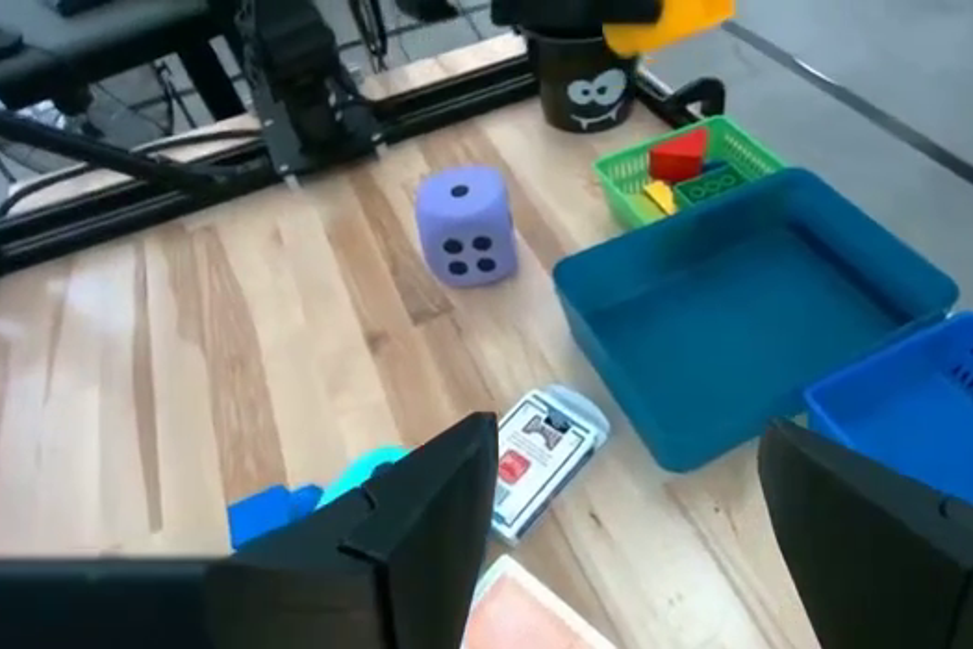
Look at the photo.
[request] If the robot picked up the purple die, would it need to carry it left or right to reach the small yellow plastic brick at pixel 657,188?
[reply] Right
[request] Is the purple die too wide to fit between gripper fingers that open to 100 mm?
[reply] No
